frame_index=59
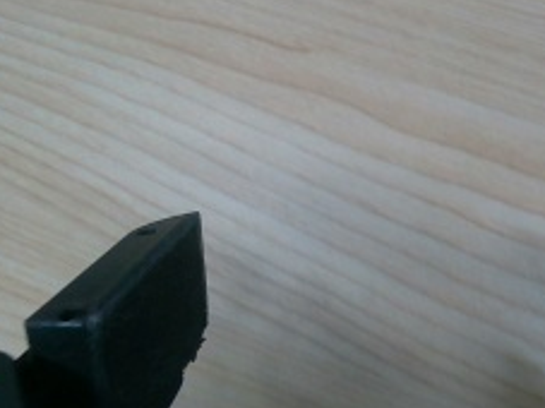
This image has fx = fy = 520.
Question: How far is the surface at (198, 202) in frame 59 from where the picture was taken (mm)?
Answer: 145 mm

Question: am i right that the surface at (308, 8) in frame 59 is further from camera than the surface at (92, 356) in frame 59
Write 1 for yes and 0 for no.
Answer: 1

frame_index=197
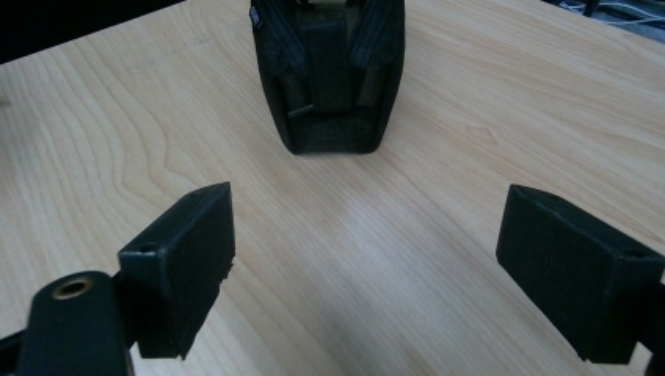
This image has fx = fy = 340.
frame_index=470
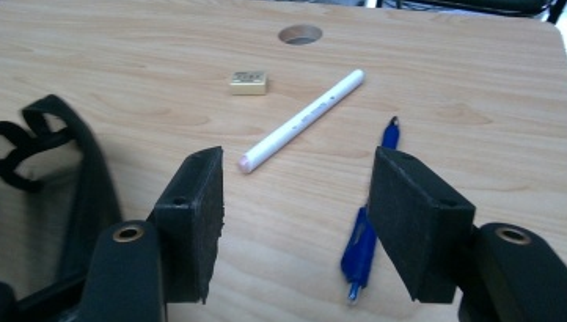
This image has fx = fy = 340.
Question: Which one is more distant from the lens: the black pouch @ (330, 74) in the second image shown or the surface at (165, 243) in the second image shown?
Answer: the black pouch @ (330, 74) in the second image shown

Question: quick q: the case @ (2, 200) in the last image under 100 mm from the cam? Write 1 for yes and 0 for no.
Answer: 0

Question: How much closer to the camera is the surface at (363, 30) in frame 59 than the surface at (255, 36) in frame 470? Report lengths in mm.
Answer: 216 mm

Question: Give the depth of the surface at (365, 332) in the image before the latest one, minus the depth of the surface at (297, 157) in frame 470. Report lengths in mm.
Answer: -107 mm

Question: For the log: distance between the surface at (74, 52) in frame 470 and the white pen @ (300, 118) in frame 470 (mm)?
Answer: 313 mm

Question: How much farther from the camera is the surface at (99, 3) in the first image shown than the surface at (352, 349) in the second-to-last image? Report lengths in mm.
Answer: 53 mm

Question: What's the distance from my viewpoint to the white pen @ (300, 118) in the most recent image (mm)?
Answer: 265 mm

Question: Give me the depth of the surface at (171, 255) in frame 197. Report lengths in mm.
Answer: 63 mm

